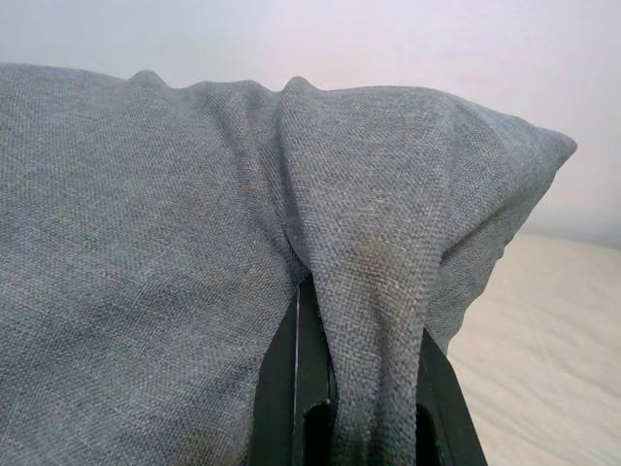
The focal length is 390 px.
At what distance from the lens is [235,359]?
9.0 centimetres

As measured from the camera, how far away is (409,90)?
4.83 inches

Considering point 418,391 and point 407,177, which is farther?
point 407,177

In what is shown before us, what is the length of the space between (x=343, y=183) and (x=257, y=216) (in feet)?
0.10

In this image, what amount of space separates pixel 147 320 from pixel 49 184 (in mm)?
48

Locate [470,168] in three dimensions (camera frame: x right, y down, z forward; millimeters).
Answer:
(45, -17, 111)

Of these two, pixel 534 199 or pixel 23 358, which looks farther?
pixel 534 199

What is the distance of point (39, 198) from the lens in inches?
4.00

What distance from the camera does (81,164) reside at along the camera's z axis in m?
0.11

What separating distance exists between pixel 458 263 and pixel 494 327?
0.55 metres

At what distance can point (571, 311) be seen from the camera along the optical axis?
64.1cm

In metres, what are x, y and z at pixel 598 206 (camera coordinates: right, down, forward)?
(0.596, -0.044, 0.807)

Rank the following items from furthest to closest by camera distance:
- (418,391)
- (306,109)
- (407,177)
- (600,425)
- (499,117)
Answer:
(600,425), (499,117), (306,109), (407,177), (418,391)

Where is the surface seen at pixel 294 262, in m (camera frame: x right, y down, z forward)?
(-0.004, 0.009, 0.106)

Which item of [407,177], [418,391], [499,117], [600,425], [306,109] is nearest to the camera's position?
[418,391]

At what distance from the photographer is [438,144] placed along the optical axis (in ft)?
0.34

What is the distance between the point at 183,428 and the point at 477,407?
1.606 ft

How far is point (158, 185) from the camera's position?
0.362ft

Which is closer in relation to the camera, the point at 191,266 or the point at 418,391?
the point at 418,391

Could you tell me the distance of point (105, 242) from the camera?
9.6 centimetres

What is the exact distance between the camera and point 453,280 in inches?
4.49

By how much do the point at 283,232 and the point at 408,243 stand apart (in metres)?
0.04

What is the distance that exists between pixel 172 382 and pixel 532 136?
147 millimetres
